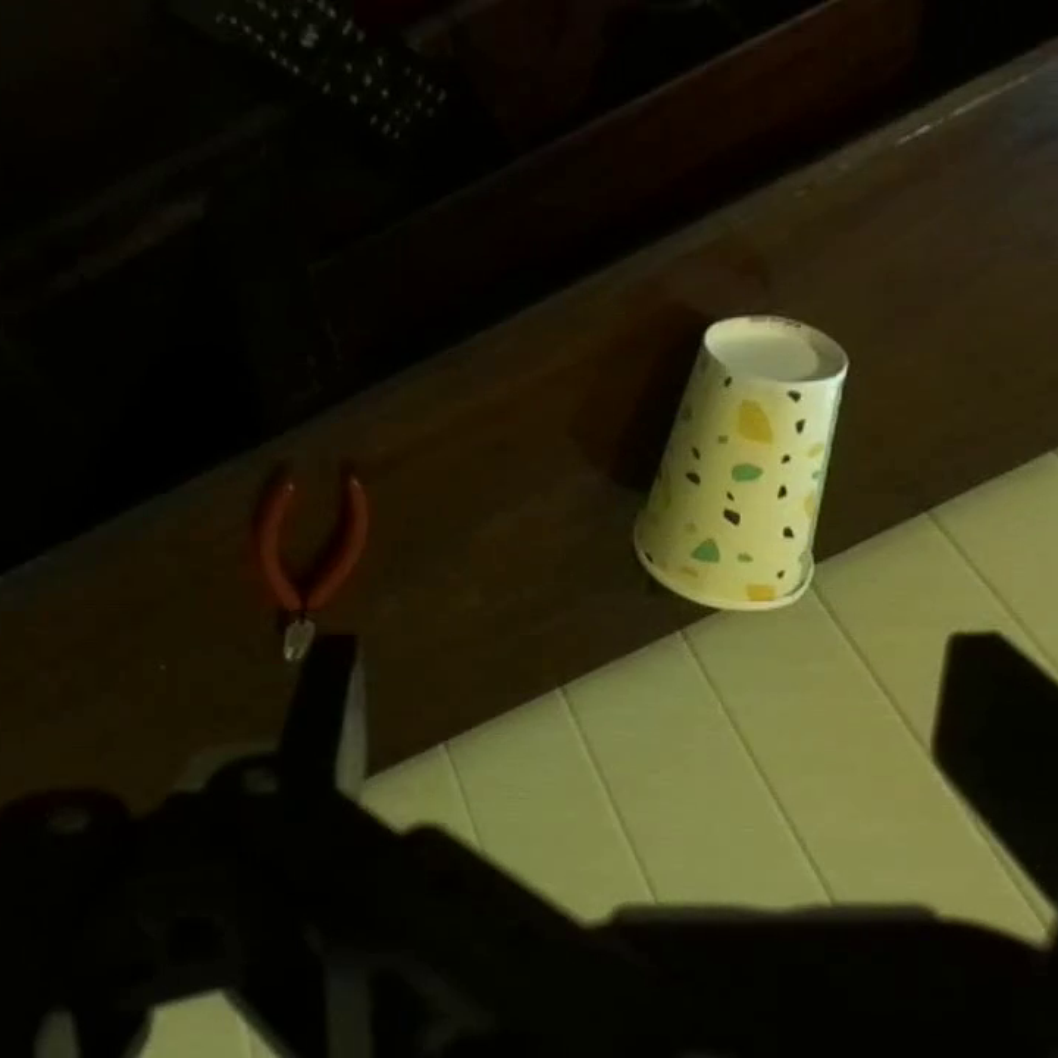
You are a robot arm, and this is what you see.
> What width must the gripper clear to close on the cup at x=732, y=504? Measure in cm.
Roughly 7 centimetres.
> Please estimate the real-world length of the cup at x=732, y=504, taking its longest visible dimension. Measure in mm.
Roughly 130 millimetres.
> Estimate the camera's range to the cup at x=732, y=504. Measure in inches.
Roughly 18 inches.
